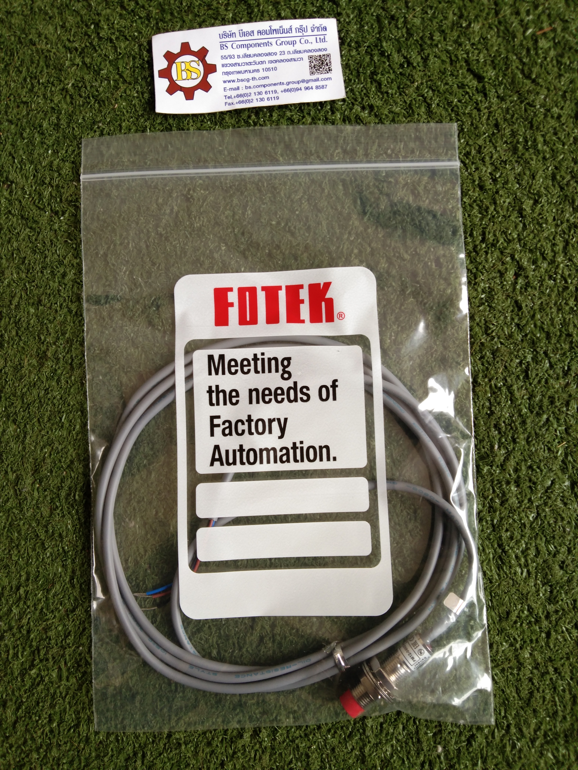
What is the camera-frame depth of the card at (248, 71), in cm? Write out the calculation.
Edges: (153, 75), (340, 56)
Actual span parallel to the image plane ~ 8.5 cm
Span in the image = sqrt((340 - 153)**2 + (75 - 56)**2) = 188 px
Focal length ~ 670 px
Depth = focal length * actual span / span in the image = 670 * 8.5 / 188 = 30.3 cm
